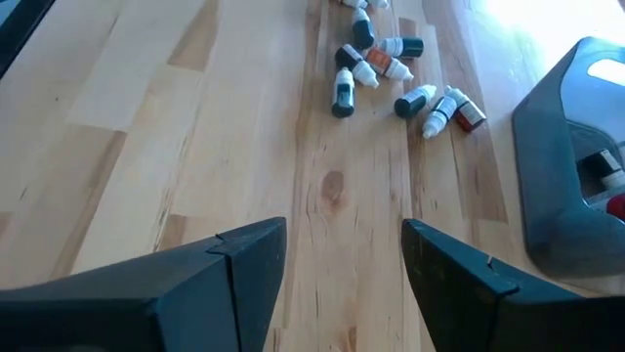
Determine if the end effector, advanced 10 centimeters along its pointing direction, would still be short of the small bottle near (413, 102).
Yes.

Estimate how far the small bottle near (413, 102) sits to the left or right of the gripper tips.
Right: 7.2 centimeters.

